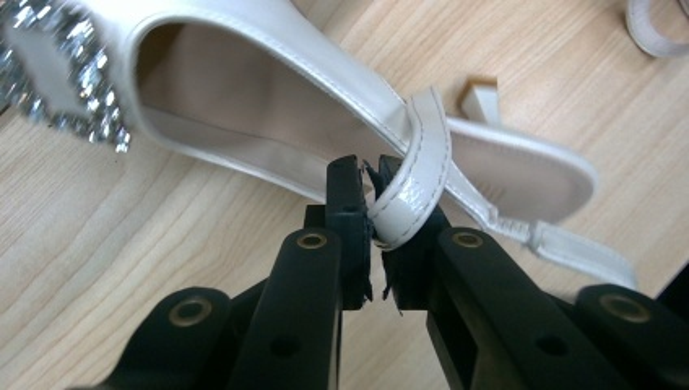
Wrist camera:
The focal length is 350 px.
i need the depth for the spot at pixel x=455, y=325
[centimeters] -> 7.5 cm
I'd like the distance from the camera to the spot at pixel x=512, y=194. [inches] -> 7.1 in
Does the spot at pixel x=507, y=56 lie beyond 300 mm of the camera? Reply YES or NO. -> NO
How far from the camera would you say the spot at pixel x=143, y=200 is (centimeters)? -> 17.1 cm
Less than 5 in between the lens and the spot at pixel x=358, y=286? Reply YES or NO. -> YES
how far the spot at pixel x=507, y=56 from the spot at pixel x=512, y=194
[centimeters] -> 7.2 cm
